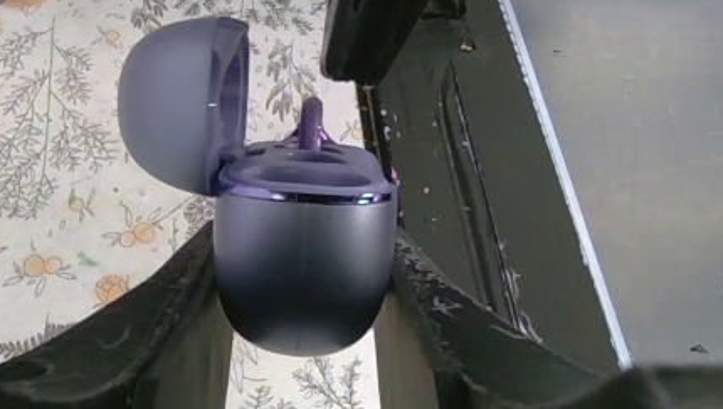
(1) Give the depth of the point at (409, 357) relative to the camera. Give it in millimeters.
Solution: 87 millimeters
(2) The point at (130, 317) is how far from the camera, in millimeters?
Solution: 92 millimeters
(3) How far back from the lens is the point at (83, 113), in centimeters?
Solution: 43.6 centimeters
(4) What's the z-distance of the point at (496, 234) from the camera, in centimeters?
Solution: 46.8 centimeters
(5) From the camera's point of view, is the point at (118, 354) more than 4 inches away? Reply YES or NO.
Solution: NO
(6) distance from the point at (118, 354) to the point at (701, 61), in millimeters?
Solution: 631 millimeters
